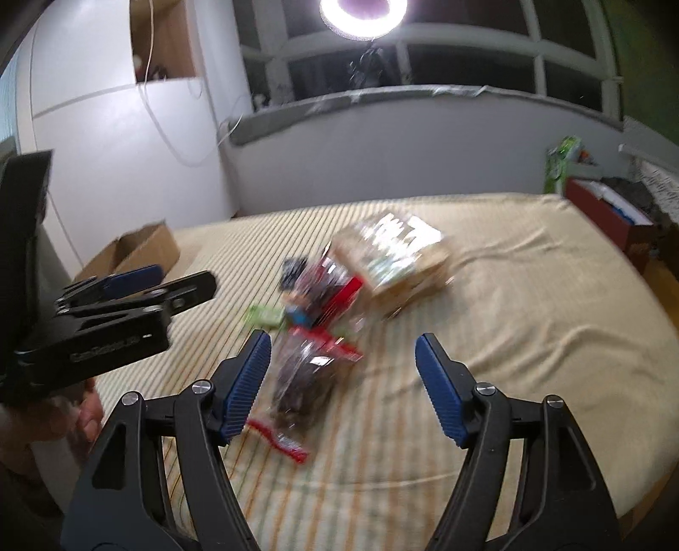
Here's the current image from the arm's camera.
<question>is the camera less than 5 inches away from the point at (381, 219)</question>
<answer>no</answer>
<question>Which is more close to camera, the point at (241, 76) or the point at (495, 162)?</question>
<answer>the point at (495, 162)</answer>
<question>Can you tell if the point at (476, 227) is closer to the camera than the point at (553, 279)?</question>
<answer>no</answer>
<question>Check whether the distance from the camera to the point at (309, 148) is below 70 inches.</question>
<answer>yes</answer>
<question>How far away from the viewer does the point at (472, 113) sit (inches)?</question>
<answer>~22.8 inches</answer>
